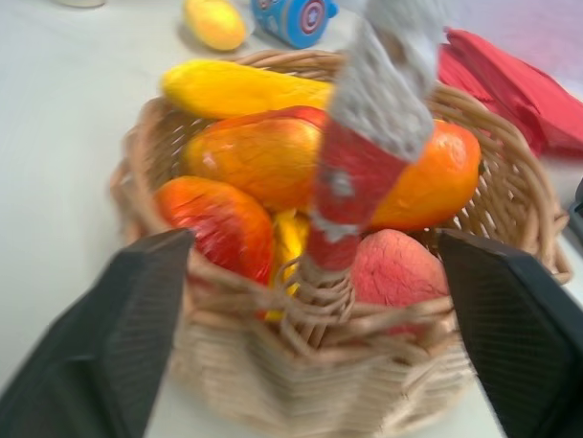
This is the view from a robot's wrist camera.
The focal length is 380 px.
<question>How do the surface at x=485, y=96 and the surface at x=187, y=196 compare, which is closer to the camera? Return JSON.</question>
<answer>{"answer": "surface at x=187, y=196"}</answer>
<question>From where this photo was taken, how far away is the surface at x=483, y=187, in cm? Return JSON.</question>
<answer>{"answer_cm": 21.6}</answer>
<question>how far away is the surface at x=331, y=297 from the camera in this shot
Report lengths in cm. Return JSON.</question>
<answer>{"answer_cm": 10.0}</answer>
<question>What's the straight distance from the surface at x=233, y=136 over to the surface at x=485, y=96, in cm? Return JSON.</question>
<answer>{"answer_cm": 36.4}</answer>
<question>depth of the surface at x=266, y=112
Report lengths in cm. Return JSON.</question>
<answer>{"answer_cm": 20.5}</answer>
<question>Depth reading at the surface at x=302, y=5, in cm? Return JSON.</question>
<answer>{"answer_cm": 45.3}</answer>
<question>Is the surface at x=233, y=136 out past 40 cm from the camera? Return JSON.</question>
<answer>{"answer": false}</answer>
